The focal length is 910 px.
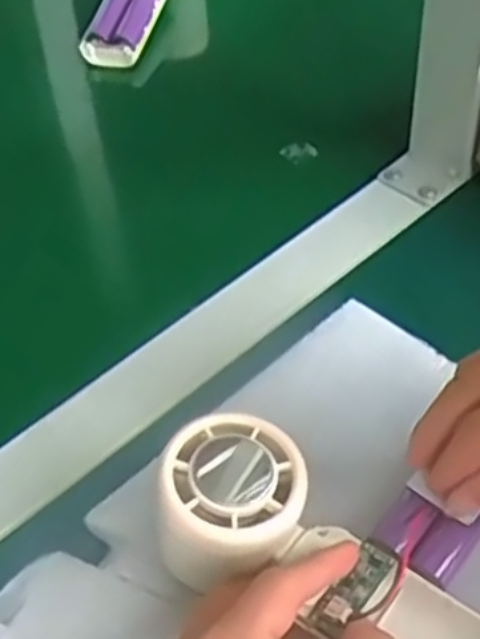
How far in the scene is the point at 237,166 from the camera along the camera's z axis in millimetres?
937

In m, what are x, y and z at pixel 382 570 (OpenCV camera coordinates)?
(0.054, 0.095, 0.338)

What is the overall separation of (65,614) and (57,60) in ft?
1.991

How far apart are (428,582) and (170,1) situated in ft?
1.736

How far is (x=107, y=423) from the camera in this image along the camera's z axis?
430 millimetres

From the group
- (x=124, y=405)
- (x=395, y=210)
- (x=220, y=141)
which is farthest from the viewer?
(x=220, y=141)

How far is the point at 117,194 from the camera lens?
0.932m

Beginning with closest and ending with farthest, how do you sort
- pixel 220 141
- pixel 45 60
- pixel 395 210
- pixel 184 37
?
pixel 395 210 < pixel 184 37 < pixel 45 60 < pixel 220 141

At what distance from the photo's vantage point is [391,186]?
1.780 feet

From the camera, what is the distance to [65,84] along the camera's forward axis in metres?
0.854

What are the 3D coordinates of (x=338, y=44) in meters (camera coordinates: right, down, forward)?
(0.088, -0.245, 0.840)

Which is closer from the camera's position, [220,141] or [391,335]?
[391,335]

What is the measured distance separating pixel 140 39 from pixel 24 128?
8.25 inches

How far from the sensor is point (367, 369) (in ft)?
1.418

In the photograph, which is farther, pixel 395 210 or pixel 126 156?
pixel 126 156

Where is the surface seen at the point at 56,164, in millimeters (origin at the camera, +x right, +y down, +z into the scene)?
(-171, -143, 865)

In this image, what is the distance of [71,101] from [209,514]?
0.621 metres

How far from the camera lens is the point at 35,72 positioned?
2.711ft

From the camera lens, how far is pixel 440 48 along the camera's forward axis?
0.501 meters

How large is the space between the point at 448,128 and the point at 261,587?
326mm

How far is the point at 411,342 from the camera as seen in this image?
44.2 centimetres

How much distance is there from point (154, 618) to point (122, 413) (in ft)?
0.365
